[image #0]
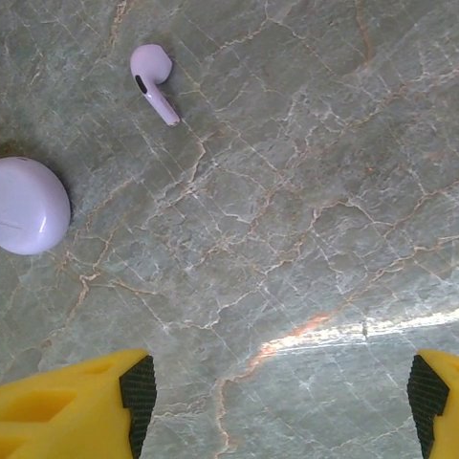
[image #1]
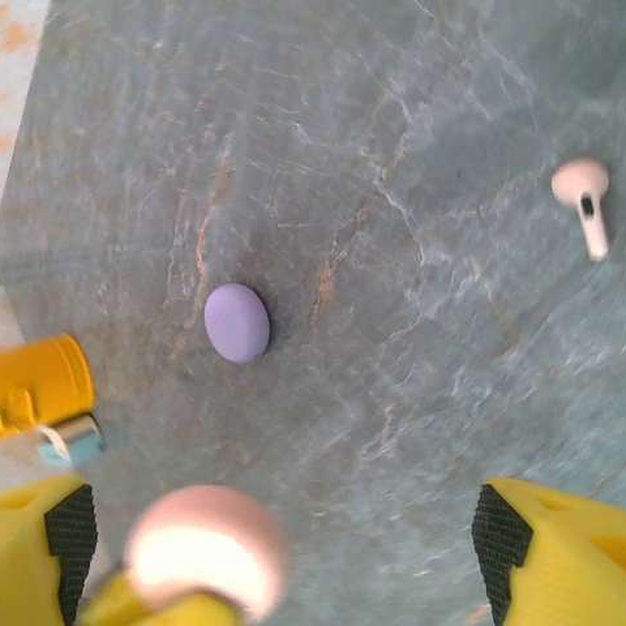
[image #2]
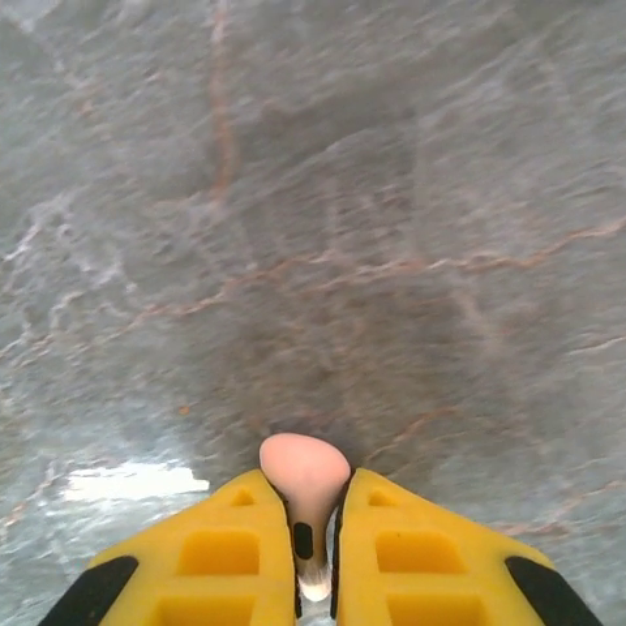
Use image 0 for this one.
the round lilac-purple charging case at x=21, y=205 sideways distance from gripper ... Left by 12.4cm
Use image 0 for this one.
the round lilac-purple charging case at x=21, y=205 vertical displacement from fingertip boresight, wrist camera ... Up by 0.4cm
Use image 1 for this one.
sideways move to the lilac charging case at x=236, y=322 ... Left by 2.8cm
